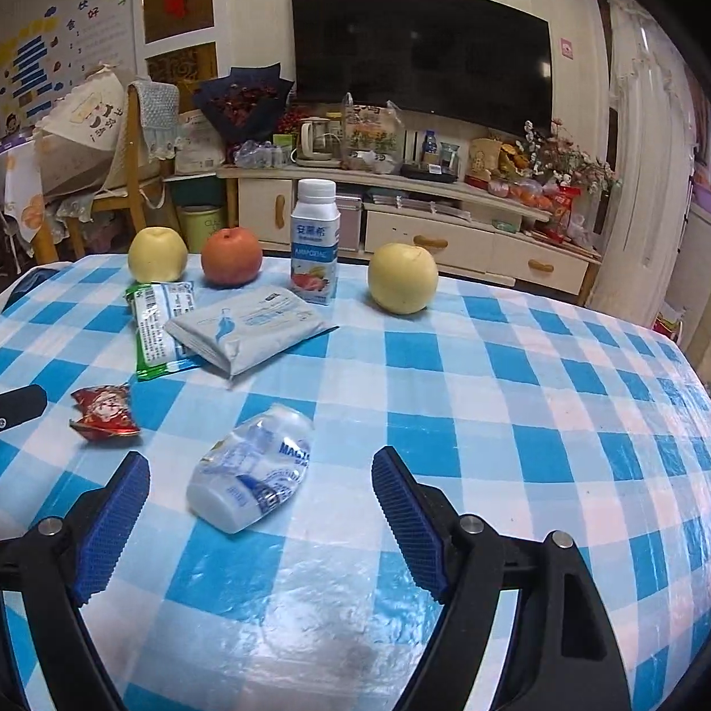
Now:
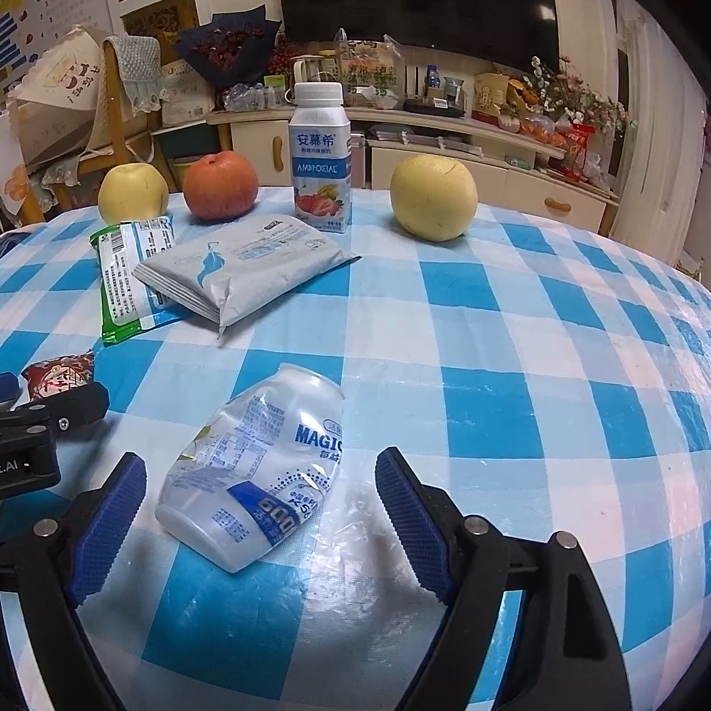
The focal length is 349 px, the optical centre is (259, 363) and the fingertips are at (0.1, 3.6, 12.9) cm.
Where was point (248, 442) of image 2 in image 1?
[248, 451]
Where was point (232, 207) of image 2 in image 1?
[240, 276]
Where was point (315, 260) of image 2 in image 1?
[303, 329]
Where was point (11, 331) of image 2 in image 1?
[51, 358]
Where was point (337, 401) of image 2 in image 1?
[309, 431]
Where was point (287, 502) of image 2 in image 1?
[272, 487]
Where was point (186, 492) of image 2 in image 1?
[210, 476]
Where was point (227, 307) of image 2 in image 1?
[236, 362]
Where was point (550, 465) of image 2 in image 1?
[466, 483]
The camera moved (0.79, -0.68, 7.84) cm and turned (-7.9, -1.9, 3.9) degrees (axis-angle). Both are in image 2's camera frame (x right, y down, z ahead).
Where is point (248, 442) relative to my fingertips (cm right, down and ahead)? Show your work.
Match in image 1: (248, 451)
Lens distortion: small
Without the rotation = (248, 451) rotated by (7.9, 1.9, -3.9) degrees = (264, 401)
Shift in y = 401 - 442 = -41 px
Pixels from centre = 401 - 363 = 38 px
Depth = (focal length * move down - pixels from centre * move ahead) / shift = (349 * (-0.68) - 38 * 7.84) / (-41) = (-237.32 - 297.92) / (-41) = -535.24 / (-41) = 13.1 cm
Right of the camera = (x - centre x) * depth / focal length = (248 - 259) * 13.1 / 349 = -0.4 cm
Down from the camera = (y - centre y) * depth / focal length = (442 - 363) * 13.1 / 349 = 3.0 cm
Offset = (right, down, depth) - fingertips = (-0.4, 3.0, 13.1) - (0.1, 3.6, 12.9) = (-0.5, -0.6, 0.2) cm
Between the fingers? yes
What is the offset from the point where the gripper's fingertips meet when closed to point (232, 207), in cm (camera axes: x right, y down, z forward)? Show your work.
Match in image 1: (240, 276)
Lens distortion: too large to triangulate
Depth: about 31.6 cm
Right of the camera: about -2.6 cm
Down from the camera: about -15.2 cm
Offset = (right, down, depth) - fingertips = (-2.6, -15.2, 31.6) - (0.1, 3.6, 12.9) = (-2.7, -18.8, 18.7) cm
Between the fingers? no
